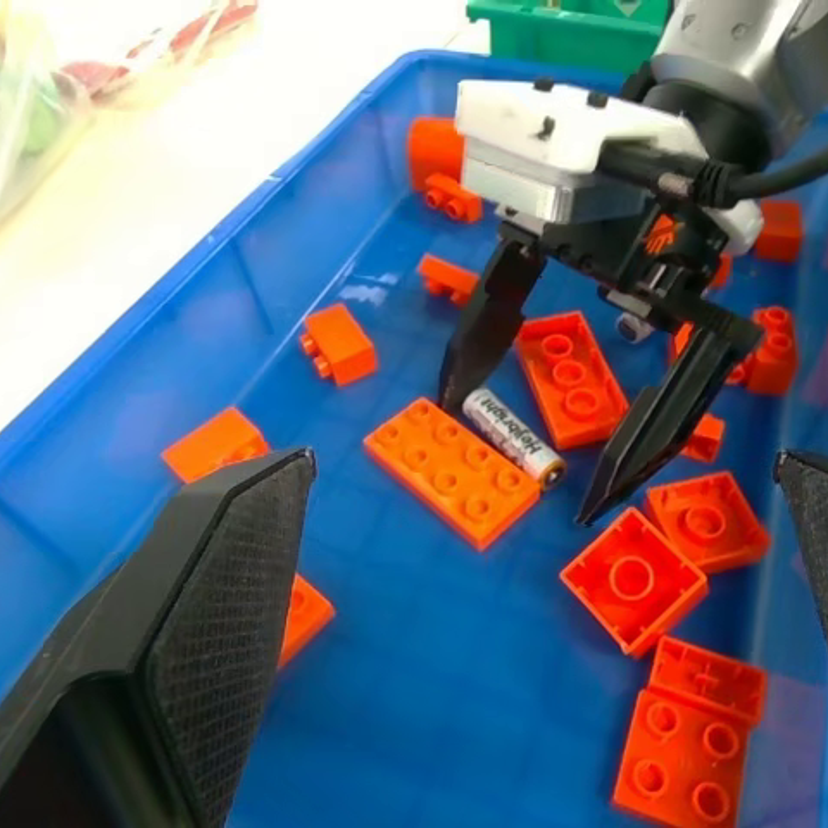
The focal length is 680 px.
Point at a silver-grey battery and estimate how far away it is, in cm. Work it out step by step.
Location: (482, 406)
Opposite edges: (469, 396), (559, 480)
Apparent size = √((559 - 469)² + (480 - 396)²) = 123 px
Real size ≈ 4.4 cm
Depth = focal length × real size / apparent size = 680 × 4.4 / 123 = 24.3 cm
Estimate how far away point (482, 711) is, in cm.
18.4
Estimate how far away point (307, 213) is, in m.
0.275
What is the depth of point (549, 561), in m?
0.211
